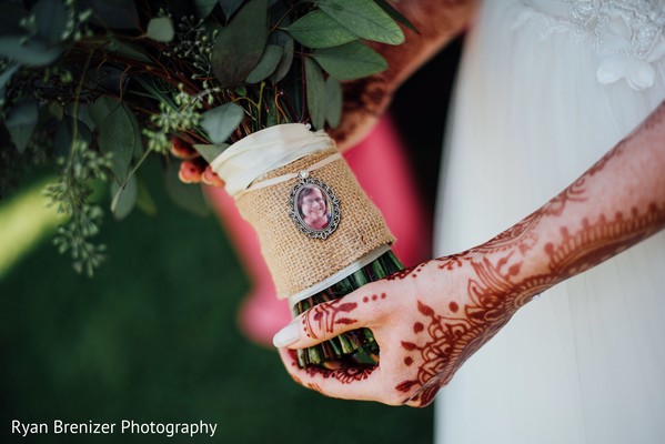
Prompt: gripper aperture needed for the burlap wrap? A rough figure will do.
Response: About 8 centimetres, judging by the image.

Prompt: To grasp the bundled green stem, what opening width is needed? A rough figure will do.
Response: Approximately 5 centimetres.

